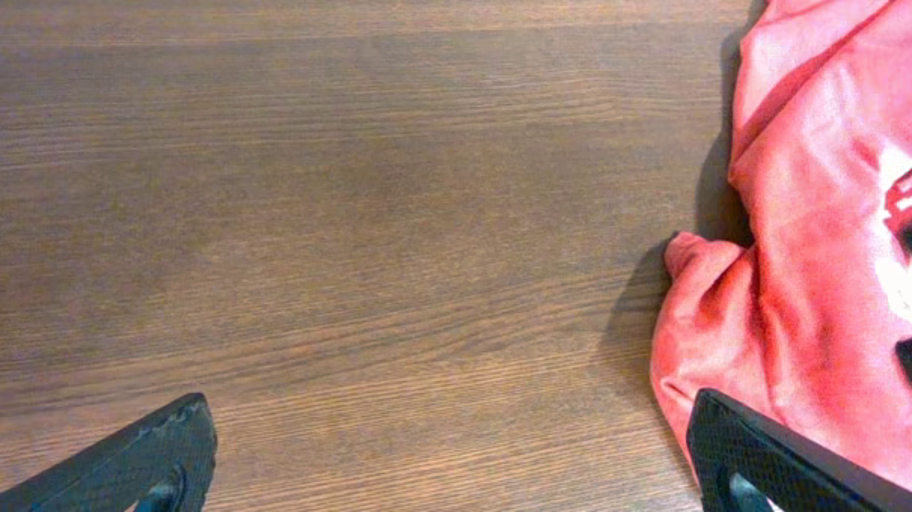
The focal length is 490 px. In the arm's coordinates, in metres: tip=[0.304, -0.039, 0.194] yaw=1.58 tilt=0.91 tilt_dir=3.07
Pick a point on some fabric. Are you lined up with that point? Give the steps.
Fabric: pixel (790, 312)
Spot straight below the gripper: (414, 458)
Gap right in the image ≈ 0.258 m
Gap up in the image ≈ 0.097 m
Image right, in the arm's axes = (cos(yaw), sin(yaw)) = (cos(1.58), sin(1.58)) = (-0.009, 1.000)
Image up, in the arm's axes = (-sin(yaw), cos(yaw)) = (-1.000, -0.009)
Move = gap right × image right + gap up × image up = 0.258 × (-0.009, 1.000) + 0.097 × (-1.000, -0.009) = (-0.099, 0.257) m
New position = tip + move = (0.304, -0.039) + (-0.099, 0.257) = (0.205, 0.218) m
Distance to move = √((-0.099)² + 0.257²) = 0.275 m
Lined up (within 0.02 m)? 0.275 ≥ 0.02, so no
